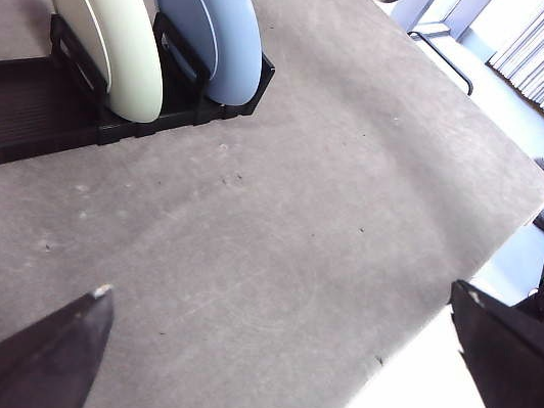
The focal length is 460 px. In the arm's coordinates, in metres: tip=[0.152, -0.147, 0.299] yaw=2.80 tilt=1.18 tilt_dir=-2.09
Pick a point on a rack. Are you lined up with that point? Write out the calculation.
Rack: pixel (19, 112)
Going straight down, the gripper lands: below the image
Error right in the image: about -0.175 m
Error up in the image: about 0.307 m
Image right, in the arm's axes = (cos(yaw), sin(yaw)) = (cos(2.80), sin(2.80)) = (-0.942, 0.335)
Image up, in the arm's axes = (-sin(yaw), cos(yaw)) = (-0.335, -0.942)
Move = error right * image right + error up * image up = -0.175 * (-0.942, 0.335) + 0.307 * (-0.335, -0.942) = (0.062, -0.348) m
New position = tip + move = (0.152, -0.147) + (0.062, -0.348) = (0.214, -0.495) m
Distance to move = sqrt(0.062^2 + (-0.348)^2) = 0.353 m
Lined up (within 0.02 m)? 0.353 >= 0.02, so no
